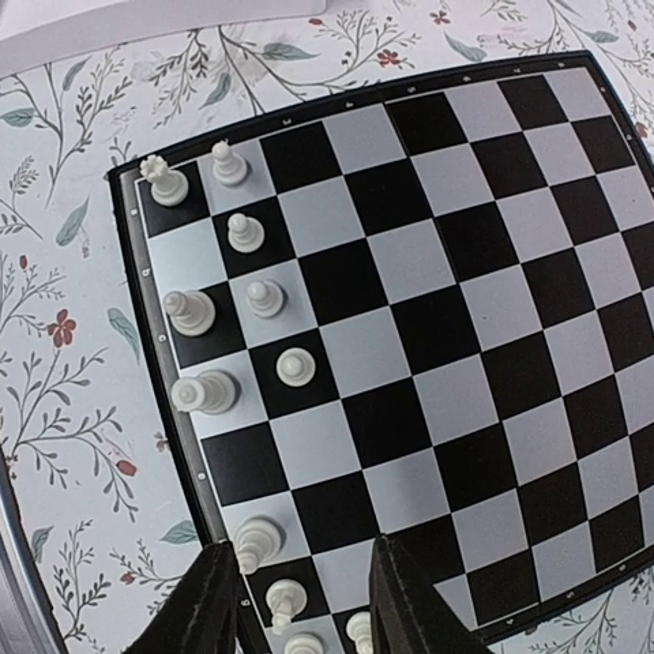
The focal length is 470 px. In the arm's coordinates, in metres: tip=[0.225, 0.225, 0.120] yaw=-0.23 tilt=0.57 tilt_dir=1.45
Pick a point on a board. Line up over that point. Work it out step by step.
Board: at (512, 409)
Spot straight below the gripper: (316, 477)
Gap right in the picture ≈ 0.086 m
Gap up in the picture ≈ 0.025 m
Picture right, in the arm's axes = (cos(yaw), sin(yaw)) = (cos(-0.23), sin(-0.23)) = (0.974, -0.228)
Picture up, in the arm's axes = (-sin(yaw), cos(yaw)) = (0.228, 0.974)
Move = gap right * picture right + gap up * picture up = 0.086 * (0.974, -0.228) + 0.025 * (0.228, 0.974) = (0.089, 0.005) m
Target = tip + move = (0.225, 0.225) + (0.089, 0.005) = (0.314, 0.230) m
Length of the move = sqrt(0.089^2 + 0.005^2) = 0.089 m
Lined up before moving (within 0.02 m)? 0.089 >= 0.02, so no
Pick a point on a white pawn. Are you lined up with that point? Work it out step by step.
White pawn: at (245, 235)
Spot straight below the gripper: (316, 477)
Gap right in the picture ≈ -0.028 m
Gap up in the picture ≈ 0.102 m
Picture right, in the arm's axes = (cos(yaw), sin(yaw)) = (cos(-0.23), sin(-0.23)) = (0.974, -0.228)
Picture up, in the arm's axes = (-sin(yaw), cos(yaw)) = (0.228, 0.974)
Move = gap right * picture right + gap up * picture up = -0.028 * (0.974, -0.228) + 0.102 * (0.228, 0.974) = (-0.004, 0.106) m
Target = tip + move = (0.225, 0.225) + (-0.004, 0.106) = (0.221, 0.331) m
Length of the move = sqrt((-0.004)^2 + 0.106^2) = 0.106 m
Lined up (within 0.02 m)? 0.106 >= 0.02, so no
